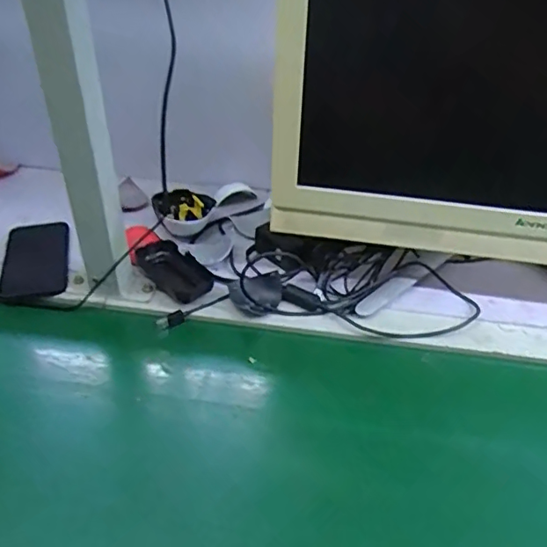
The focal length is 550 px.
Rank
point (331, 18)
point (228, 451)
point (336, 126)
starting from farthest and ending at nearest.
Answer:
point (228, 451)
point (336, 126)
point (331, 18)

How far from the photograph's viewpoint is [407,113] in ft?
1.849

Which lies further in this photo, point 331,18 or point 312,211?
point 312,211

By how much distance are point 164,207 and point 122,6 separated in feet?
0.828

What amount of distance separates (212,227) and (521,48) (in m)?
0.413

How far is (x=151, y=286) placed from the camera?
642 millimetres

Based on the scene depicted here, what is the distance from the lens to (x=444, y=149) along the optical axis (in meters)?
0.602

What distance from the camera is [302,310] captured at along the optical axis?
0.621 m

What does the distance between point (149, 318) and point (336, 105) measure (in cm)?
29.7

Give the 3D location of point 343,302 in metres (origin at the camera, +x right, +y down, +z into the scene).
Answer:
(0.079, 0.033, 0.620)

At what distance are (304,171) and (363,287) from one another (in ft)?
0.519

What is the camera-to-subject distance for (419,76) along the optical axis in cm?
55.1

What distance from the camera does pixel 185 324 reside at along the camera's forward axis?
60.0 centimetres

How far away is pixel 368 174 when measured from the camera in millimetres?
589

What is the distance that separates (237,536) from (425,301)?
1.147 feet

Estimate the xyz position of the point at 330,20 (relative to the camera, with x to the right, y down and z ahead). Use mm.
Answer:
(50, -224, 486)

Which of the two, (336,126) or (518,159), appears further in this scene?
(518,159)

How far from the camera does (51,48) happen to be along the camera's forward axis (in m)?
0.478

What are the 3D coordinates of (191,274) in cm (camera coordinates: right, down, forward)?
(-9.4, 0.2, 62.5)

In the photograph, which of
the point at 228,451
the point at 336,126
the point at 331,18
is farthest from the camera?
the point at 228,451

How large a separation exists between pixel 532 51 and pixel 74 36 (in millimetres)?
472

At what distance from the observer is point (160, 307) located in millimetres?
610
